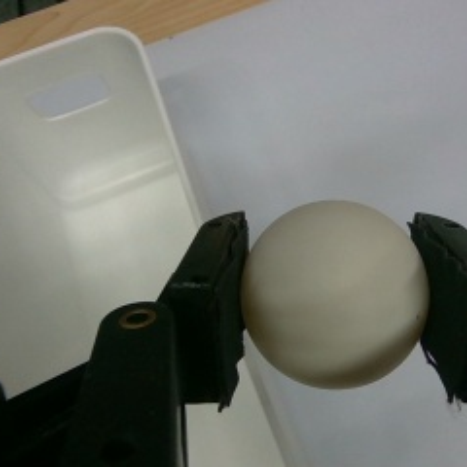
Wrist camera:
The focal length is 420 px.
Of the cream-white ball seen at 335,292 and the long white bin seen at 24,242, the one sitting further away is the long white bin.
